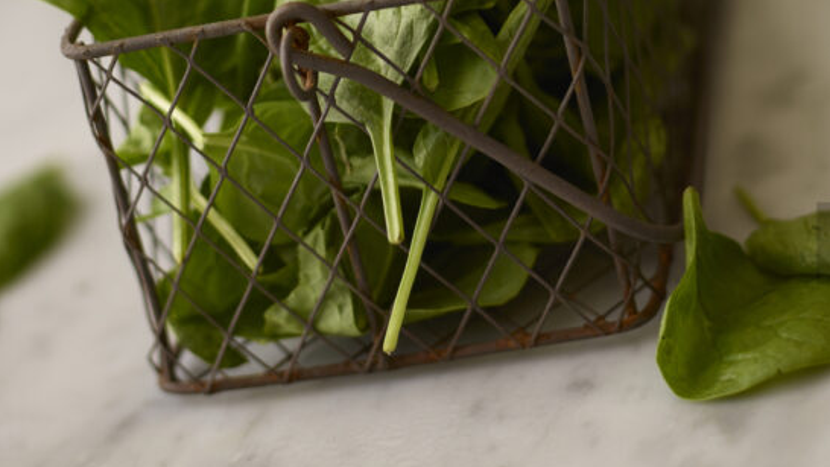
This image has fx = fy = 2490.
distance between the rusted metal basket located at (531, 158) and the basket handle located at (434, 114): 4.1 cm
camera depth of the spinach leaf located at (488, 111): 49.6 cm
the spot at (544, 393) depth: 51.3 cm
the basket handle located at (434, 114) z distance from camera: 48.4 cm
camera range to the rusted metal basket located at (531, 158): 51.7 cm
